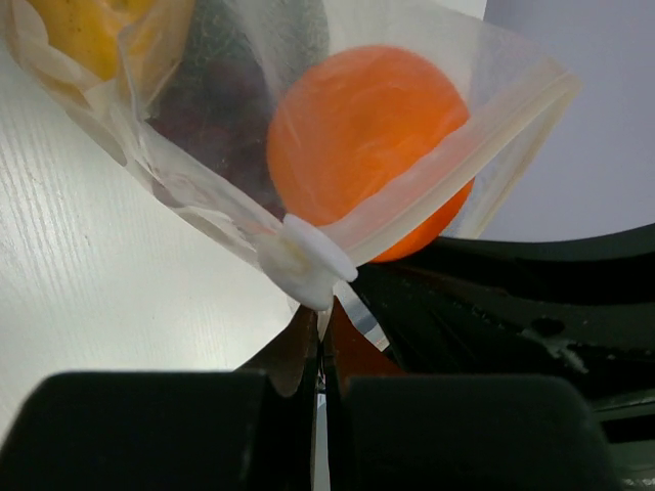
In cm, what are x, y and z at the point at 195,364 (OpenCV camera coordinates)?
(-13.4, 11.7, 40.1)

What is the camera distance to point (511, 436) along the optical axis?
30 mm

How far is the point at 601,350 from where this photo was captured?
111 millimetres

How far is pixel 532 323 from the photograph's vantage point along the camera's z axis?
124 mm

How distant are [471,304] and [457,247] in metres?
0.035

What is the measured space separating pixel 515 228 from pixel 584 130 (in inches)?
7.71

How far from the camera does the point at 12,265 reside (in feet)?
0.814

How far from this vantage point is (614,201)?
60.7cm

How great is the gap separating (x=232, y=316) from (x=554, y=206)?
56.1 centimetres

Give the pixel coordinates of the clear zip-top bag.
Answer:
(205, 153)

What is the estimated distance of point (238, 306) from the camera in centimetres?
41.7

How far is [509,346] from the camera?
0.429ft

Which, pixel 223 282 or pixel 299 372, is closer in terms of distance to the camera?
pixel 299 372

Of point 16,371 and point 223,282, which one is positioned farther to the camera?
point 223,282

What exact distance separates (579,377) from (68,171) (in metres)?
0.289

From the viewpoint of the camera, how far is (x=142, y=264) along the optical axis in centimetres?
31.5

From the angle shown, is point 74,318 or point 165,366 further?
point 165,366

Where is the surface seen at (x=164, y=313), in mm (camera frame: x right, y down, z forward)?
(-145, 56, 348)

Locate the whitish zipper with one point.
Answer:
(461, 164)
